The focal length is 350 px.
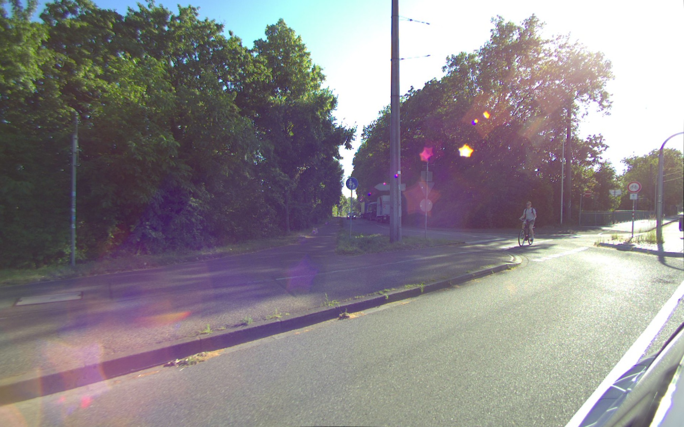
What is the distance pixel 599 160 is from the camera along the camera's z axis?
33.7m

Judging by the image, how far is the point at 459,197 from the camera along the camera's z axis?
33.5m

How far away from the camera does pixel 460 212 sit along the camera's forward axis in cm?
3190

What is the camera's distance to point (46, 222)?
847 cm

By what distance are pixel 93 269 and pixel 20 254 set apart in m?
1.77

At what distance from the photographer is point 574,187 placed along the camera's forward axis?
32898 mm

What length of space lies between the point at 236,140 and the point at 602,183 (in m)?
37.6

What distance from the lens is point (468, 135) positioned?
2981cm

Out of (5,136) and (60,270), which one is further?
(5,136)

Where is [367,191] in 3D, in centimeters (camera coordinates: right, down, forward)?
(454, -251, 5315)

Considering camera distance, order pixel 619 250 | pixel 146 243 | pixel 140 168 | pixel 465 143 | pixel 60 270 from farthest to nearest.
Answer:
pixel 465 143
pixel 619 250
pixel 146 243
pixel 140 168
pixel 60 270

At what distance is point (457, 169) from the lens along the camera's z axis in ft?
119

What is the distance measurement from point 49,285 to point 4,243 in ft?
8.45

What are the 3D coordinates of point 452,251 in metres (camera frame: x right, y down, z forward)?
(3.87, 1.35, 11.89)

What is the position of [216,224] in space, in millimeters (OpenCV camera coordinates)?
(-5331, 632, 15590)

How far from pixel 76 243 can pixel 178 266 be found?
3.08 meters

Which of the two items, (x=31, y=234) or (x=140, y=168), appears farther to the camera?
(x=140, y=168)

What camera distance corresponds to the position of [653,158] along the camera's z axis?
78.8 m

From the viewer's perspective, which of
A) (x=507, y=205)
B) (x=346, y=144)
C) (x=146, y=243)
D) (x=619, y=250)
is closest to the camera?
(x=146, y=243)

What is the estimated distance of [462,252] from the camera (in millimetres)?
11510

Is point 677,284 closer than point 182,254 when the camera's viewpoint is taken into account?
Yes

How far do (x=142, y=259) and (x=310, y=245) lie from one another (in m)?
6.74

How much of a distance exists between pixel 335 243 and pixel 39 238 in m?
9.82
